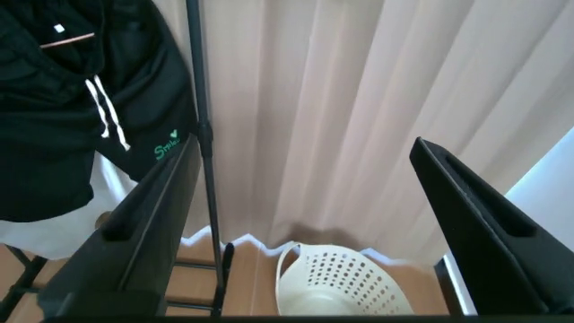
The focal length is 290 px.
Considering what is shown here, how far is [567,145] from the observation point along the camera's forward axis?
0.79 meters

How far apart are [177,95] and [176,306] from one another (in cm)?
81.6

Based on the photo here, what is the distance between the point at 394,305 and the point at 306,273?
0.35 m

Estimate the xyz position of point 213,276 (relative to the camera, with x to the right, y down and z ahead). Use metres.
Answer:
(-0.284, 0.482, 1.207)

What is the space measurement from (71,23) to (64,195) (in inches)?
18.45

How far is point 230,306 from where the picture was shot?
1.14 metres

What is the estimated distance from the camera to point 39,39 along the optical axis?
0.61 metres

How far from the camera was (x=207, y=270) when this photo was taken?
1.23 meters

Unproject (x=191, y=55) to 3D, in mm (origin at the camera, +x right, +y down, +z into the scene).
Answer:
(-218, -256, 697)

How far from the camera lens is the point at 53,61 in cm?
62.9

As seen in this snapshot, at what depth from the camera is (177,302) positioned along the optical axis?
112.2 centimetres

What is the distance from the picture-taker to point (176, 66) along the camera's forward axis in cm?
73.7

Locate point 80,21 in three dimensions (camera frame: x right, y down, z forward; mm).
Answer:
(-437, -302, 622)

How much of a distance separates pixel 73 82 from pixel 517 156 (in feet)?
4.13

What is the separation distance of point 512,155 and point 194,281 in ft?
4.04

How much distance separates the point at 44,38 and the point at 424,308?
1.46m

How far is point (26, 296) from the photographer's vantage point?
3.479 feet

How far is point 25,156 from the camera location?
69.9 centimetres
